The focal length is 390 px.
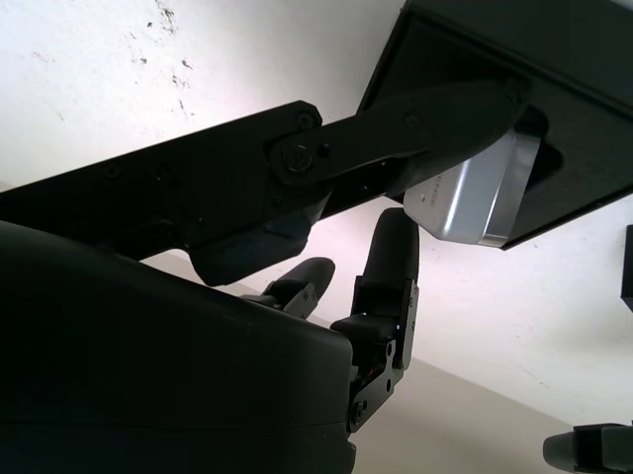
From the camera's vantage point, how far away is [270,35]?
0.556 ft

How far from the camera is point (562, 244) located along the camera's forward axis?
0.737 ft

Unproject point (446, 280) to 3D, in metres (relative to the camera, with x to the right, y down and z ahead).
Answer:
(0.106, 0.038, 0.339)

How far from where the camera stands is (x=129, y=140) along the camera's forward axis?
1.085 ft

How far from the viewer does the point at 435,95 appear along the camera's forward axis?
0.087m

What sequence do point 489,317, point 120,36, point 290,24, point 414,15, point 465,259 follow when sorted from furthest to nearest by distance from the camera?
1. point 489,317
2. point 465,259
3. point 120,36
4. point 290,24
5. point 414,15

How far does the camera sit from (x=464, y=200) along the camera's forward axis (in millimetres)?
110

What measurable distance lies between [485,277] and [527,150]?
21.0cm

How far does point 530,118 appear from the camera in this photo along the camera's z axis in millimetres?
109

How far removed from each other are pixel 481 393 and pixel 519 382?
28.8 centimetres

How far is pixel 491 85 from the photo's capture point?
9.3 centimetres

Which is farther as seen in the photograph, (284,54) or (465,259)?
(465,259)

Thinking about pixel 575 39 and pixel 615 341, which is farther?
pixel 615 341

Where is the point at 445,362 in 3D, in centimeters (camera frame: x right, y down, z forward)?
(20.3, 21.1, 65.0)

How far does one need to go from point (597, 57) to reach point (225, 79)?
171mm

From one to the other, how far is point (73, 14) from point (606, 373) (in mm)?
528

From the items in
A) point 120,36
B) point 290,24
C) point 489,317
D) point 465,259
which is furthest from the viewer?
point 489,317

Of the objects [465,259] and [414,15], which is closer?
[414,15]

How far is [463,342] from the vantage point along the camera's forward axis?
1.630 ft

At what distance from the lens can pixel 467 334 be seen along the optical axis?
1.505ft

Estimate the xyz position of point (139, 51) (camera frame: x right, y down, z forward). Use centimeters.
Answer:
(-10.4, -10.4, 21.6)

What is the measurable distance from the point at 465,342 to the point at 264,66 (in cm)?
42.9
